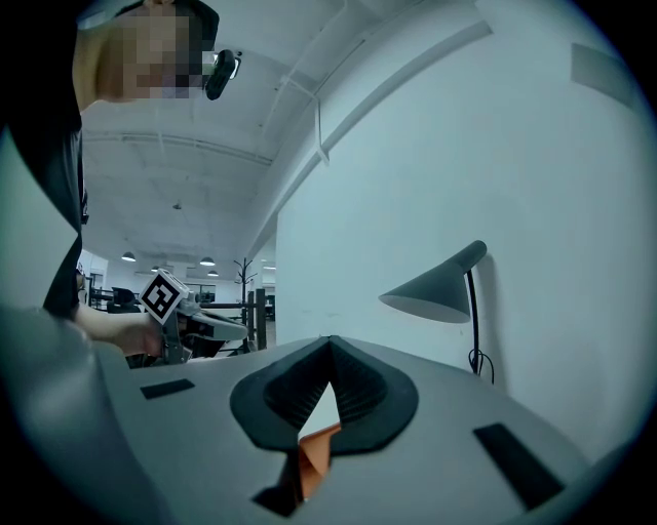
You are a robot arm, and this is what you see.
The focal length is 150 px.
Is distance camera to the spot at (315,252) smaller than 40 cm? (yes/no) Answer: no
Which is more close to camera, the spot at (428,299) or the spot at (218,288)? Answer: spot at (428,299)
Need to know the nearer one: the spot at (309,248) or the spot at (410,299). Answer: spot at (410,299)
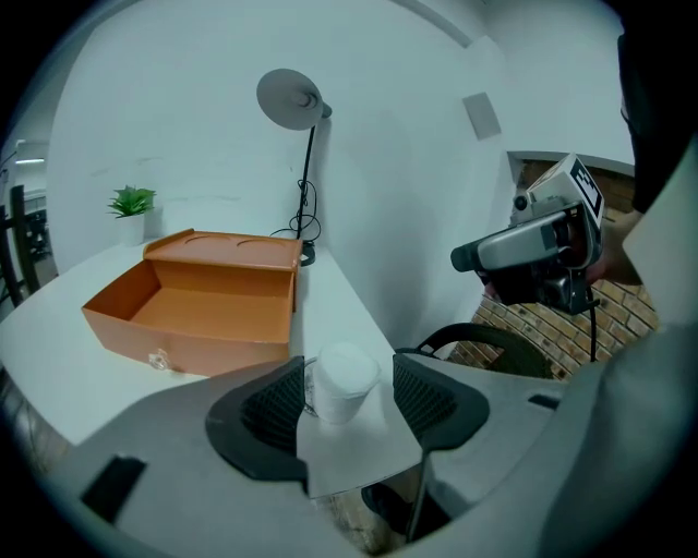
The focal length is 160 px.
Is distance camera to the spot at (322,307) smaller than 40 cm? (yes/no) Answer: yes
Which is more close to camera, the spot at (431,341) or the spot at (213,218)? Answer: spot at (213,218)
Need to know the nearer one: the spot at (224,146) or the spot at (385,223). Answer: spot at (224,146)
